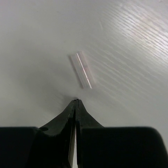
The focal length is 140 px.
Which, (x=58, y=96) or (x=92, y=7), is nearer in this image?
(x=92, y=7)

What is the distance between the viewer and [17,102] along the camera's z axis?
0.16 metres

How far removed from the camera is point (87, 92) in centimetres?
15.3

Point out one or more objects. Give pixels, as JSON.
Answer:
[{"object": "small clear cap", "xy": [81, 69]}]

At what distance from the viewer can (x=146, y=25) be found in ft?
0.45

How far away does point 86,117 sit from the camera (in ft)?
0.32

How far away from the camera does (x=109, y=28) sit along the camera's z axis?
0.14 meters

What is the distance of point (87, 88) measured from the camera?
152mm

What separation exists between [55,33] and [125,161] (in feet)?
0.44

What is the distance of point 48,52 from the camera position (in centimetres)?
14.3

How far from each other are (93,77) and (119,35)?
0.163ft

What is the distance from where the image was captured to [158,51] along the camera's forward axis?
142 millimetres

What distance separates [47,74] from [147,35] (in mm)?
110

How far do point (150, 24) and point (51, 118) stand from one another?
5.68 inches

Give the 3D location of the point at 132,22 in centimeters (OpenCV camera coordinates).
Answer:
(4.8, -6.0, 13.6)

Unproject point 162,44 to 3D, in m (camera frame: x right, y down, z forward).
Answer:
(0.079, -0.040, 0.140)

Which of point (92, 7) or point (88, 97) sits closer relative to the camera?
point (92, 7)

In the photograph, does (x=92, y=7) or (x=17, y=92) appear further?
(x=17, y=92)
